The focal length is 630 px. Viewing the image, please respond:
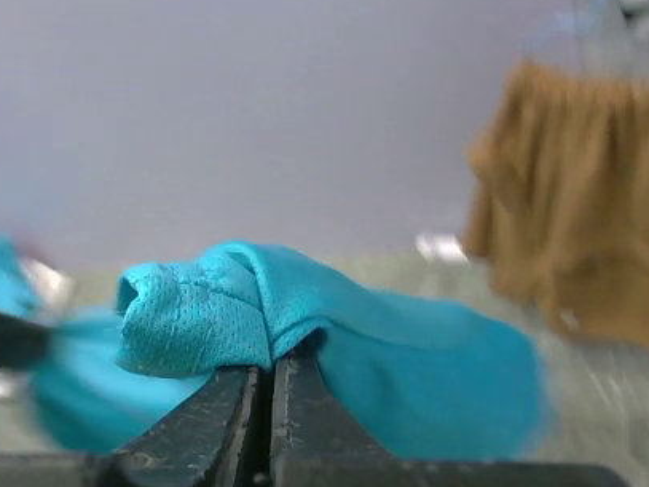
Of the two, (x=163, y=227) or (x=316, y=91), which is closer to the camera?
(x=316, y=91)

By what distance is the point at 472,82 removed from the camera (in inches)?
25.45

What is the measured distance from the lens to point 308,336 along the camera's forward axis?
0.13 m

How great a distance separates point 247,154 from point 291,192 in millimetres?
74

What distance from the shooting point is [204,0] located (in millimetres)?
605

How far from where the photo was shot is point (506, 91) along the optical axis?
0.50m

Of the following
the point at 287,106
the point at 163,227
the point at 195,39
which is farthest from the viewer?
the point at 163,227

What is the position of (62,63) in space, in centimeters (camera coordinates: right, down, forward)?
(-28.1, -19.3, 66.4)

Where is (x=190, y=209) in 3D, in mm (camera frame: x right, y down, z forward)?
(-174, -43, 808)

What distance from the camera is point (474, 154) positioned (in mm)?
546

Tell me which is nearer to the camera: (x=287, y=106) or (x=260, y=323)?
(x=260, y=323)

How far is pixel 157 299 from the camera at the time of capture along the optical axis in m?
0.12

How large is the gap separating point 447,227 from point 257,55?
0.30m

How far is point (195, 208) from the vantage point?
80.5cm

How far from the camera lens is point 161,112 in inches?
27.65

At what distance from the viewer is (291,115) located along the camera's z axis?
693 millimetres

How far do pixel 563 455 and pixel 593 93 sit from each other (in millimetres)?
325

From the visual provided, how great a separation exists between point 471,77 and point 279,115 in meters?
0.20

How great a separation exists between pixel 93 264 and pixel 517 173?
57.5 cm

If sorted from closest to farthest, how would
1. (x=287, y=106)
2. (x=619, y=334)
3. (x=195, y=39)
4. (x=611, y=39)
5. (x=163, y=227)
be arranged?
1. (x=611, y=39)
2. (x=619, y=334)
3. (x=195, y=39)
4. (x=287, y=106)
5. (x=163, y=227)

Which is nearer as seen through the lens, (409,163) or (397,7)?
(397,7)

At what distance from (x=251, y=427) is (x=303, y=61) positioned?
1.950 feet

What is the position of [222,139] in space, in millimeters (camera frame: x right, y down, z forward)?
(-118, -119, 724)
